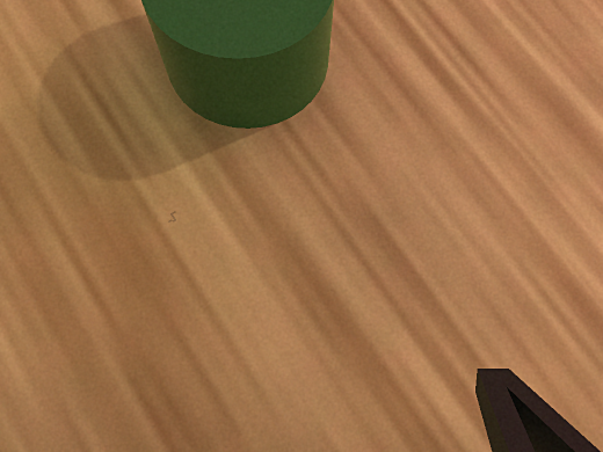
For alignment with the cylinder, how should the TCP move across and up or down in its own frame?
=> right 0.4 inches, up 2.0 inches
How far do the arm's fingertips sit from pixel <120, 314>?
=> 1.2 inches
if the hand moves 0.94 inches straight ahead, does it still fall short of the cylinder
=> yes
